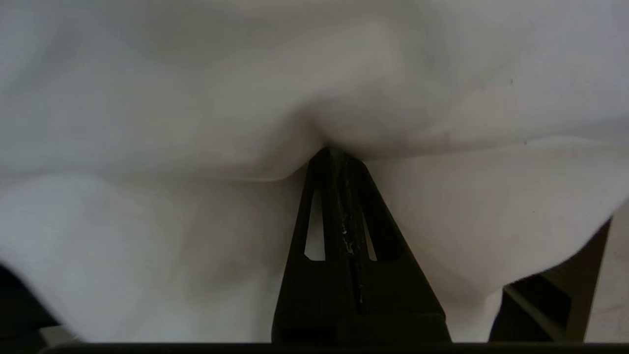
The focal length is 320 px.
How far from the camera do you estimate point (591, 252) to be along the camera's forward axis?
0.875 ft

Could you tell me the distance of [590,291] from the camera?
0.275 m

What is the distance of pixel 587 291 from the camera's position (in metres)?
0.278

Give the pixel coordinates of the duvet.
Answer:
(245, 107)
